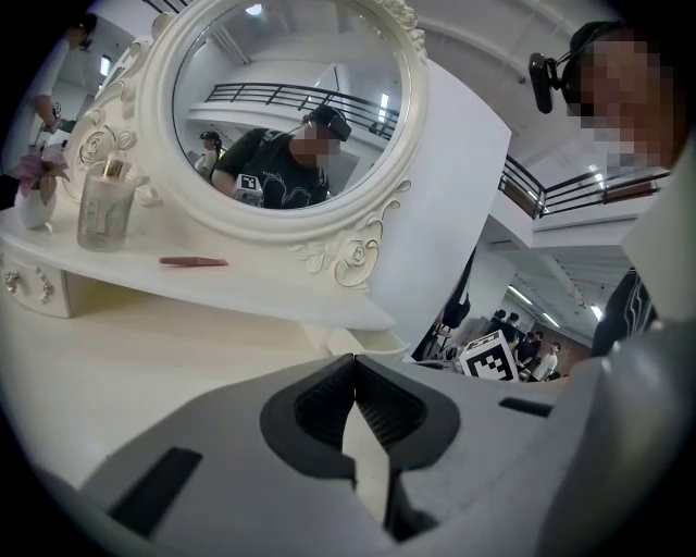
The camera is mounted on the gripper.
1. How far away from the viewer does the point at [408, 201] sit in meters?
0.628 metres
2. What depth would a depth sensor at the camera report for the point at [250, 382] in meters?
0.065 metres
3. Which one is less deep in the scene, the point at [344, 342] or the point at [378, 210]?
The point at [344, 342]
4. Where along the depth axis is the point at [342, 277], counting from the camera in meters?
0.379 metres
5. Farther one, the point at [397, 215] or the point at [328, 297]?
The point at [397, 215]
